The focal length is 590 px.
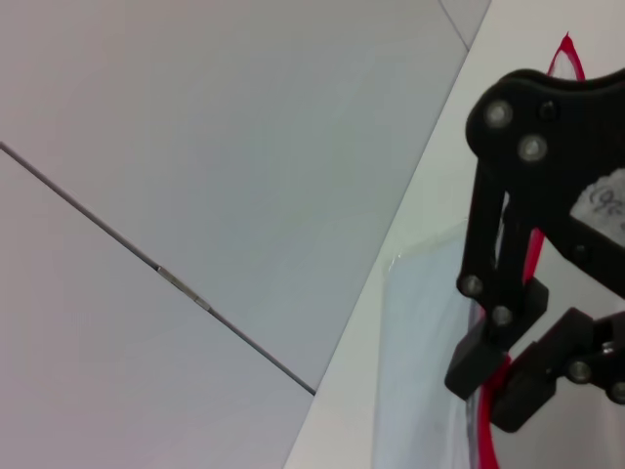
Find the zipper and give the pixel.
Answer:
[532,255]

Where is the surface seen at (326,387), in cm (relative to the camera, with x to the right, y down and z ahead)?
(1.5, 11.0, 43.8)

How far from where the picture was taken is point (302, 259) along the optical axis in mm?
442

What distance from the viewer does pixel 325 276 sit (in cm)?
45.7

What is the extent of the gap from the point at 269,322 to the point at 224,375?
0.049 meters

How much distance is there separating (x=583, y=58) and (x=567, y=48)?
0.078 ft

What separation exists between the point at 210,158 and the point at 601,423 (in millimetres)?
269

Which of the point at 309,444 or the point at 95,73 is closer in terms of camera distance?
the point at 95,73

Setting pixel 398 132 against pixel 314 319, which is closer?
pixel 314 319

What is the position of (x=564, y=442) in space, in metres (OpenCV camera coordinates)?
(0.130, 0.103, 0.302)

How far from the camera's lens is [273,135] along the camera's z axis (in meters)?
0.426

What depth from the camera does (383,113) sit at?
512 mm

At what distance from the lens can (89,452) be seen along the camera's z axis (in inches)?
12.98

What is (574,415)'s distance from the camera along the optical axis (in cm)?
30.8

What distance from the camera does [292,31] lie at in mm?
441

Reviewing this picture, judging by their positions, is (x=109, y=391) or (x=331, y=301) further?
(x=331, y=301)

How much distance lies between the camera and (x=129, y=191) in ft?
1.152

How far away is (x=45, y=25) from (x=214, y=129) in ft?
0.374
